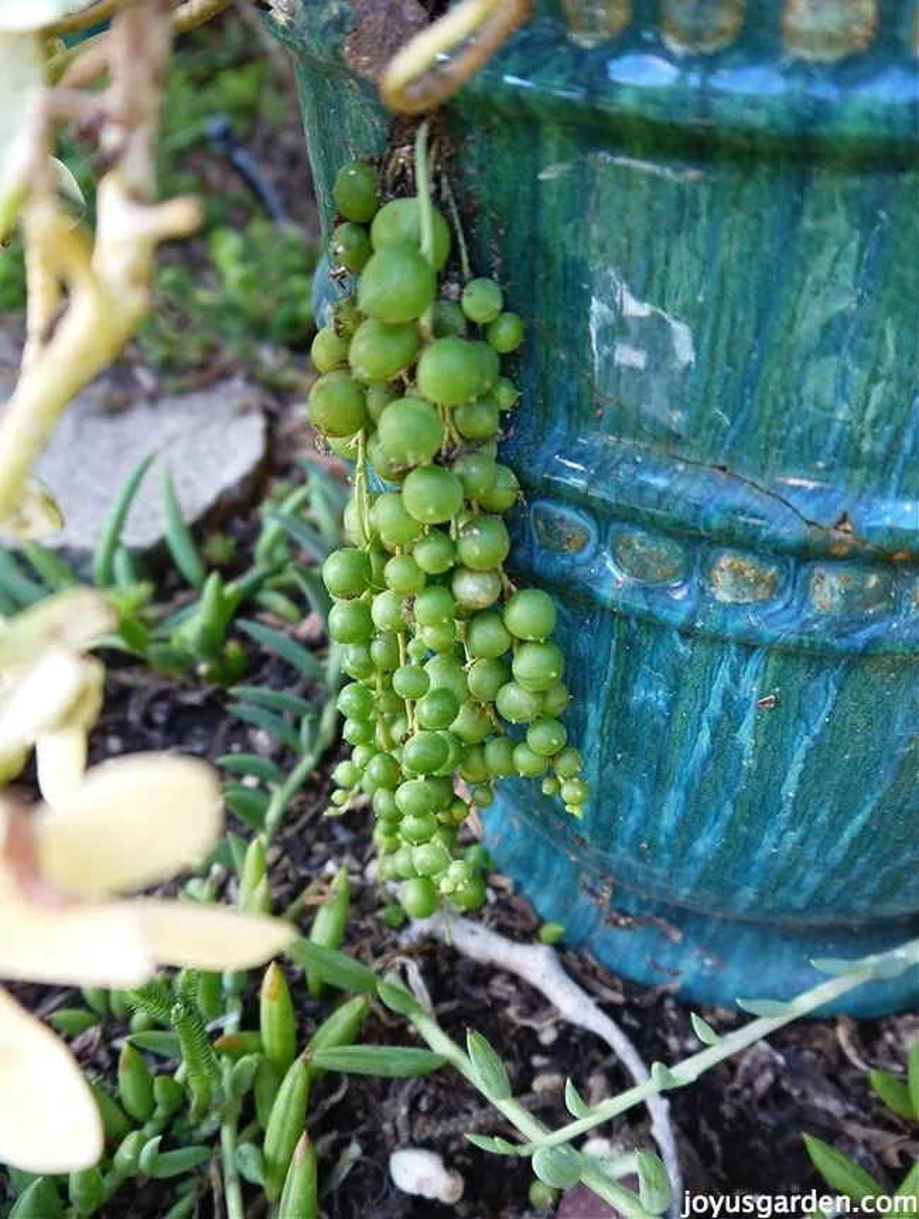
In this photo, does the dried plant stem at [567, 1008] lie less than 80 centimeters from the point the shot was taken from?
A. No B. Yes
B
